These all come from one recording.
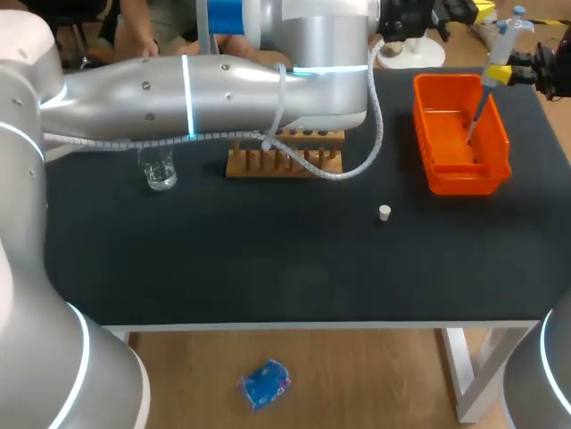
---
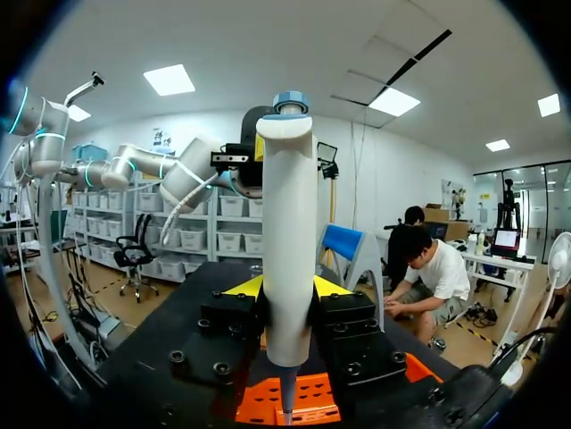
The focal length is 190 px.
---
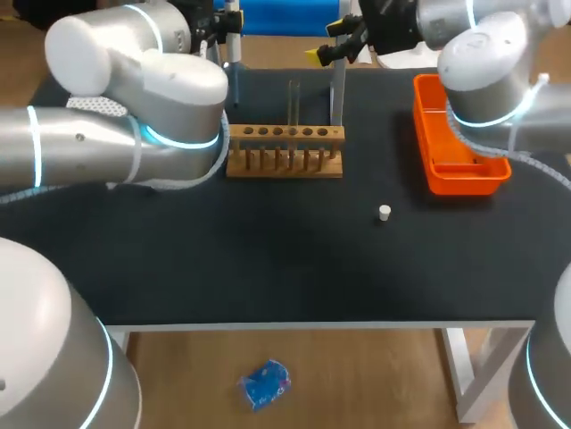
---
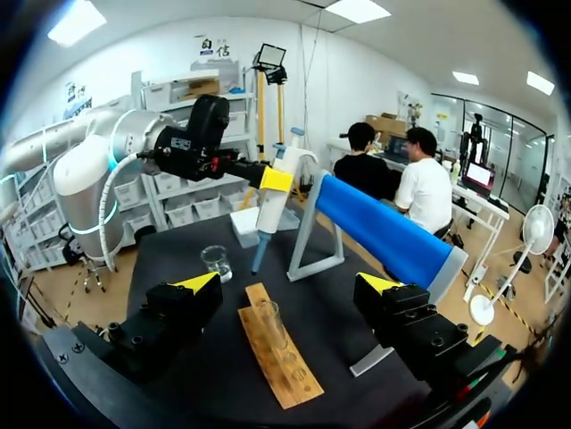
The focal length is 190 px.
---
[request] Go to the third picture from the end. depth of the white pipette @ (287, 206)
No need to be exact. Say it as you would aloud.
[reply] Eight centimetres
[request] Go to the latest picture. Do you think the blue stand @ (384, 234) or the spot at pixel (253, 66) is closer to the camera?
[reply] The blue stand @ (384, 234)
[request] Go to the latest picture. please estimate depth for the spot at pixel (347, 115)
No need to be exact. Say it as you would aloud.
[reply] Two hundred seventy-three centimetres
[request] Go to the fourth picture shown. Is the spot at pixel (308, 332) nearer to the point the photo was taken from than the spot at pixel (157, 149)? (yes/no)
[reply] No
